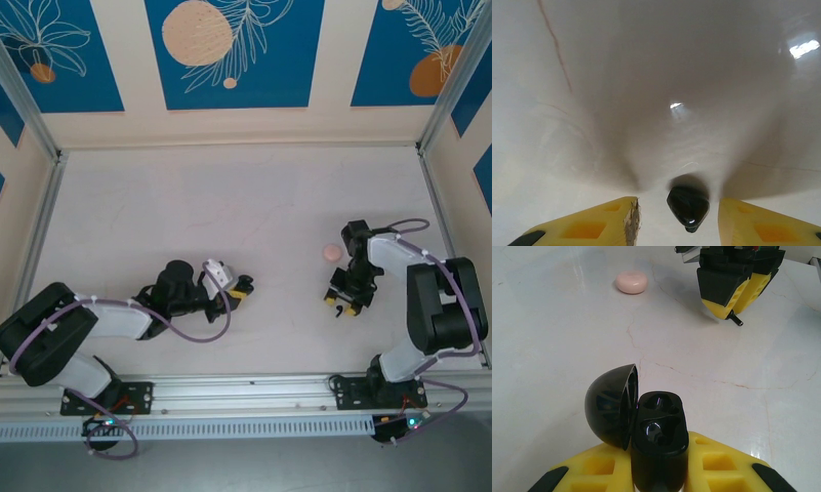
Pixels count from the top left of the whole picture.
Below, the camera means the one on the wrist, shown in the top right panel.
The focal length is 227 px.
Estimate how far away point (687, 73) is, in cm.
6.0
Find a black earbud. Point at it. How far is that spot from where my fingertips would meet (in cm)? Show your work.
Where the fingertips would meet: pixel (678, 207), depth ~ 9.4 cm
Black earbud: pixel (688, 207), depth ~ 8.9 cm
Forward = object depth - fingertip depth = 8.9 - 9.4 = -0.5 cm
Right of the fingertips ~ 0.4 cm
Down from the fingertips ~ -0.2 cm
Total distance = sqrt(forward**2 + right**2 + down**2) = sqrt((-0.5)**2 + 0.4**2 + (-0.2)**2) = 0.7 cm
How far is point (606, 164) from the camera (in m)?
0.088
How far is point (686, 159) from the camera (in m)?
0.082
